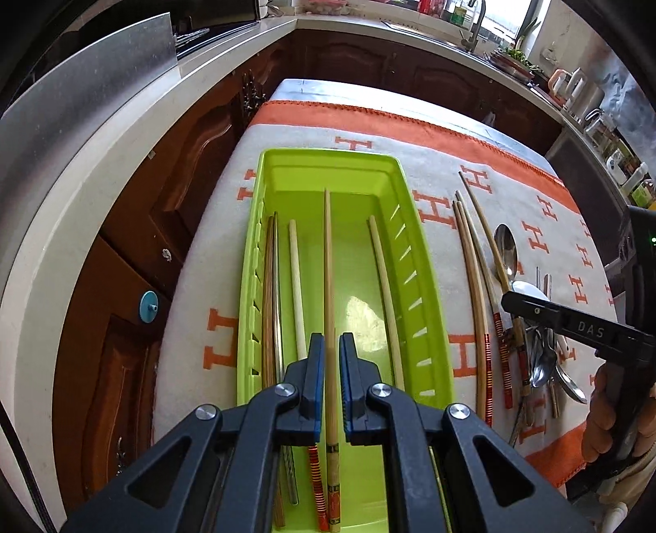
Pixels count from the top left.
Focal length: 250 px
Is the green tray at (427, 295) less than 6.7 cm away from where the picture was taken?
nope
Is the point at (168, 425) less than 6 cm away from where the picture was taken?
nope
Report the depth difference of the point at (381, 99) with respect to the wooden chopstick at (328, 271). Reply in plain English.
by 21 cm
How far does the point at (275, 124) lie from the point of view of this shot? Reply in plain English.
About 28 cm from the camera.
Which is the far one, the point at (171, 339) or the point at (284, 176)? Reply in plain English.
It would be the point at (284, 176).
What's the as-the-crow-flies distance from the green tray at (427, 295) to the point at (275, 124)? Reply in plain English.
I get 28 cm.
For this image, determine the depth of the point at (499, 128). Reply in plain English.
Roughly 69 cm from the viewpoint.
